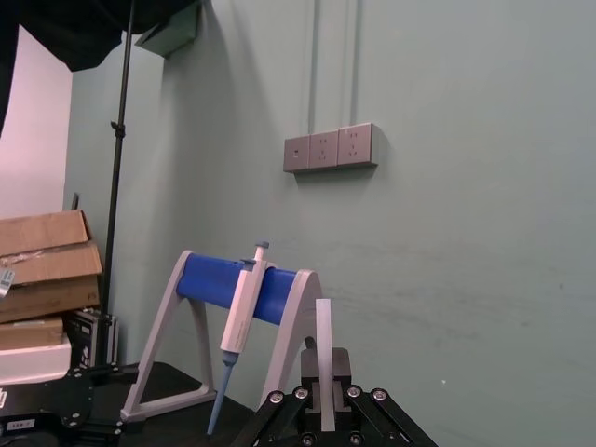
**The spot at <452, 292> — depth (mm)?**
691 mm.

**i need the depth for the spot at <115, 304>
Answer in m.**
1.71 m.

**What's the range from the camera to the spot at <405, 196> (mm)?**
768 mm.

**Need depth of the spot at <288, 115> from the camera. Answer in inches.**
40 in.

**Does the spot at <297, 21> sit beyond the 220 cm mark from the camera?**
No.

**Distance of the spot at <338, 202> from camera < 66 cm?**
No.

